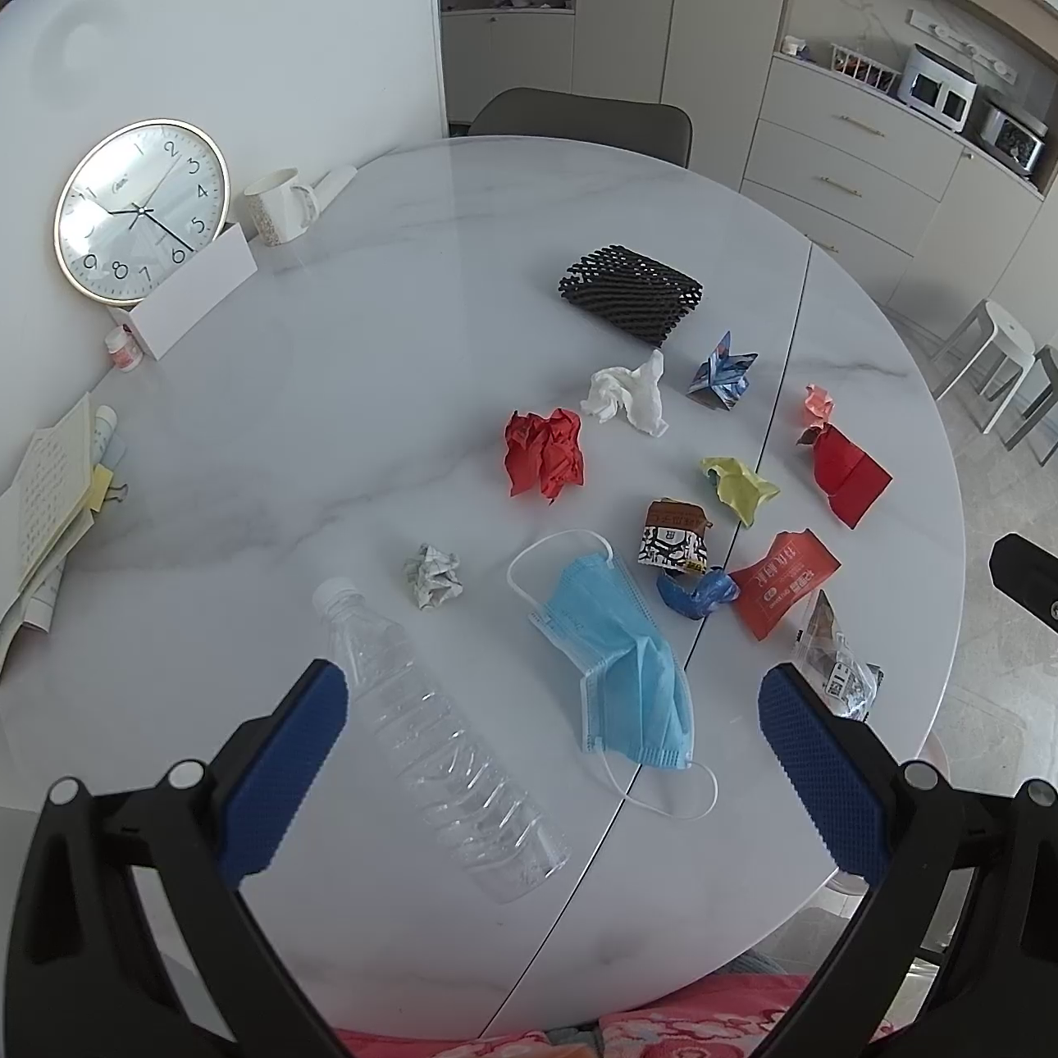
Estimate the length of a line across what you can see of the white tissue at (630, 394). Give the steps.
Actual size ≈ 5.8 cm
Endpoints: (588, 398), (659, 393)
Size in the image = sqrt((659 - 588)^2 + (398 - 393)^2) = 71 px
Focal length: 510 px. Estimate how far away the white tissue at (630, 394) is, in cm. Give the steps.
Depth = focal length * actual size / size in the image = 510 * 5.8 / 71 = 41.7 cm
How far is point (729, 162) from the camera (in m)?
1.525
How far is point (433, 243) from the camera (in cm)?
54.8
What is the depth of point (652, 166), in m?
0.689
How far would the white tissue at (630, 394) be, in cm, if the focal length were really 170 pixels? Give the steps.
Depth = focal length * actual size / size in the image = 170 * 5.8 / 71 = 13.9 cm
